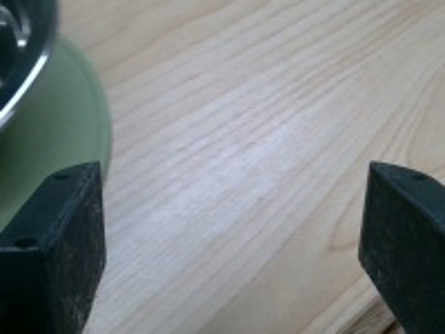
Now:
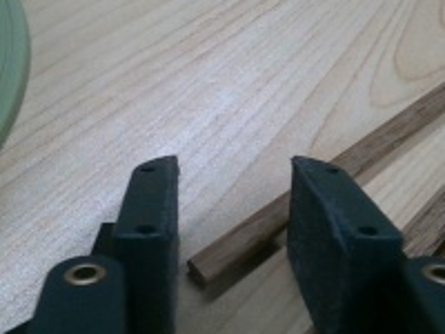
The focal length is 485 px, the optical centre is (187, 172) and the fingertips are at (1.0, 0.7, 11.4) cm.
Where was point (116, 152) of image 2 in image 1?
[178, 226]
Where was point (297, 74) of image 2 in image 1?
[326, 165]
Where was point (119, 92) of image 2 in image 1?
[181, 174]
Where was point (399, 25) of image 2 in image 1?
[413, 124]
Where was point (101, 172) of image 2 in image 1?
[166, 243]
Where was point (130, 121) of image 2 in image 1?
[189, 200]
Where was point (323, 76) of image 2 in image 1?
[348, 168]
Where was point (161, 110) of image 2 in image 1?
[214, 191]
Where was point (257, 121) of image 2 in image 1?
[292, 205]
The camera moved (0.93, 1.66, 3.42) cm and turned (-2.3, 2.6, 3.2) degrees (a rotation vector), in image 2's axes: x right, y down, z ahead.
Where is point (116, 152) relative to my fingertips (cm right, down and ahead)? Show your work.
Same point in image 1: (178, 226)
Lens distortion: small
With the camera's turn undone = (178, 226) rotated by (2.3, -2.6, -3.2) degrees = (159, 207)
Parallax in y = 207 - 152 = 55 px
Pixels from centre = 207 - 172 = 35 px
Depth = (focal length * move down - pixels from centre * move ahead) / parallax = (485 * 1.66 - 35 * 3.42) / 55 = (805.1 - 119.7) / 55 = 685.4 / 55 = 12.5 cm
Right of the camera = (x - centre x) * depth / focal length = (116 - 187) * 12.5 / 485 = -1.8 cm
Down from the camera = (y - centre y) * depth / focal length = (152 - 172) * 12.5 / 485 = -0.5 cm
From the fingertips = (right, down, depth) - fingertips = (-1.8, -0.5, 12.5) - (1.0, 0.7, 11.4) = (-2.8, -1.2, 1.1) cm
Between the fingers? maybe
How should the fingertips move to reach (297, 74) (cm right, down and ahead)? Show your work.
Same point in image 1: (326, 165)
Lens distortion: small
With the camera's turn undone = (326, 165) rotated by (2.3, -2.6, -3.2) degrees = (302, 139)
Parallax in y = 139 - 74 = 65 px
Pixels from centre = 139 - 172 = -33 px
Depth = (focal length * move down - pixels from centre * move ahead) / parallax = (485 * 1.66 - (-33) * 3.42) / 65 = (805.1 - (-112.86)) / 65 = 917.96 / 65 = 14.1 cm
Right of the camera = (x - centre x) * depth / focal length = (297 - 187) * 14.1 / 485 = 3.2 cm
Down from the camera = (y - centre y) * depth / focal length = (74 - 172) * 14.1 / 485 = -2.8 cm
From the fingertips = (right, down, depth) - fingertips = (3.2, -2.8, 14.1) - (1.0, 0.7, 11.4) = (2.2, -3.5, 2.7) cm
Between the fingers? no
